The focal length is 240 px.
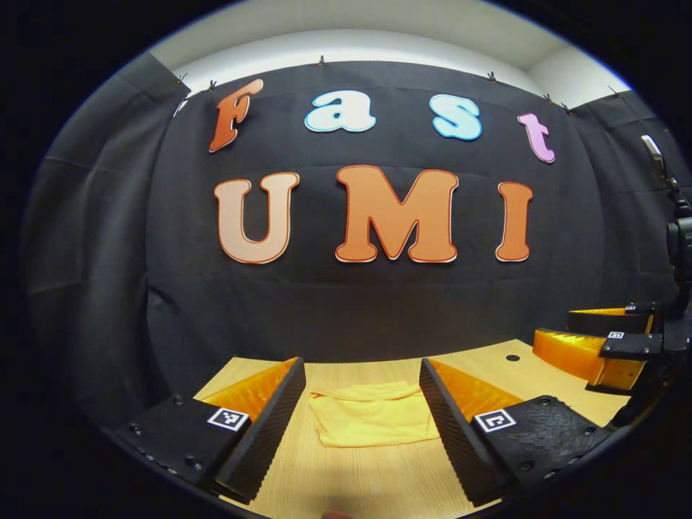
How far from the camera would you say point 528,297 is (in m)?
0.706

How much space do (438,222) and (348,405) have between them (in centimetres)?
66.3

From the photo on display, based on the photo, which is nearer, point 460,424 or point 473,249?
point 460,424

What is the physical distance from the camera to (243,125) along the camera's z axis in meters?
0.676

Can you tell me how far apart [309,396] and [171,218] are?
2.676 ft

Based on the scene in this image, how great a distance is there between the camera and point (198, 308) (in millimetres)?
689

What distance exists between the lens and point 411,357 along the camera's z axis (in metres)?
0.750

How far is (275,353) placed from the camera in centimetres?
74.7

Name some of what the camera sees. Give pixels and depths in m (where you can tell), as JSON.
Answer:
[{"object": "clamp", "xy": [683, 252]}, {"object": "wooden table", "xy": [363, 484]}, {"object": "yellow shirt", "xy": [370, 421], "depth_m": 0.410}]

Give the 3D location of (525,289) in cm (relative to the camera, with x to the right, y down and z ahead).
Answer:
(70.2, 13.2, 70.3)

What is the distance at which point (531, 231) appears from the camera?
66.9 centimetres

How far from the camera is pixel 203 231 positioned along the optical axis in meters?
0.695

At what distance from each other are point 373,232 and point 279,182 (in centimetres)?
36.2

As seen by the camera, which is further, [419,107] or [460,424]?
[419,107]

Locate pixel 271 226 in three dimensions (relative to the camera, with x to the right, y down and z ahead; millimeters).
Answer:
(-241, -119, 708)

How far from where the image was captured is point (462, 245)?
0.691m

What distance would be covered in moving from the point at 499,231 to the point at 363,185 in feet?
1.669
